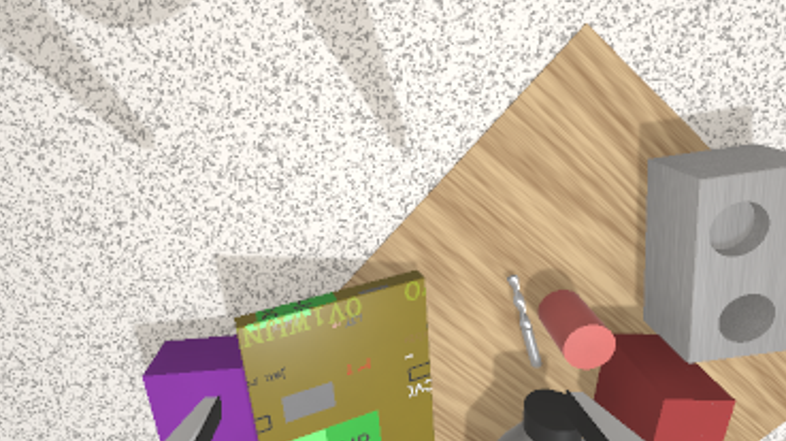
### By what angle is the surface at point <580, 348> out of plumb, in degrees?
90 deg

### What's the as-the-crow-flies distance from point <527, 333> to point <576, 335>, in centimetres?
4 cm

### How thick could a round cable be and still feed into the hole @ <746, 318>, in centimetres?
3 cm

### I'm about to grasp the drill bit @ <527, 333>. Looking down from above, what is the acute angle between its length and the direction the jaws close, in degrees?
71 deg

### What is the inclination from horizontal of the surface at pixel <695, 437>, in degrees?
0 deg

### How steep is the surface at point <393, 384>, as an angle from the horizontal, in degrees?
19 deg

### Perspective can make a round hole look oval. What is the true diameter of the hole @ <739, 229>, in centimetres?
3 cm

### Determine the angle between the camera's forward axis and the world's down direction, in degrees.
22 deg

